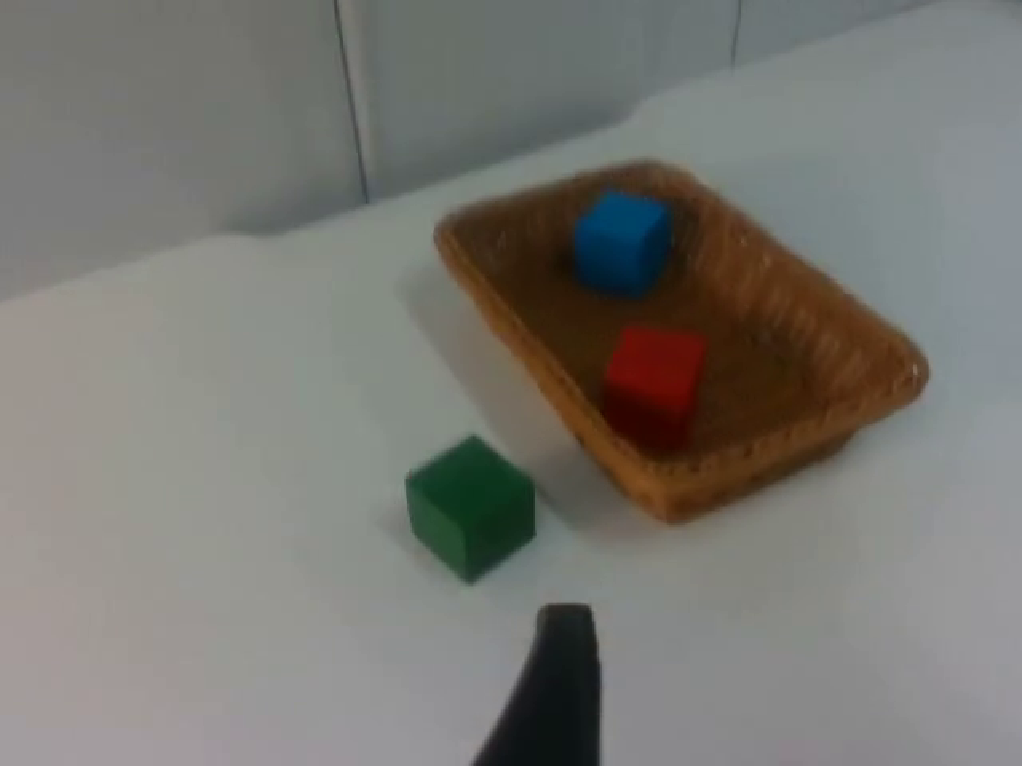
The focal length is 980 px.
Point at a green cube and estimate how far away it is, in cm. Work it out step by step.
Position in the image: (467, 505)
Edge pixels: (436, 458), (508, 554)
Size in the image = √((508 - 436)² + (554 - 458)²) = 120 px
Real size ≈ 6.4 cm
Distance from the camera = focal length × real size / size in the image = 980 × 6.4 / 120 = 52.3 cm
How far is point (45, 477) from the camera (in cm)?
58.1
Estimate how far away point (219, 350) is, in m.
0.668
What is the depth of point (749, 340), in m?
0.648
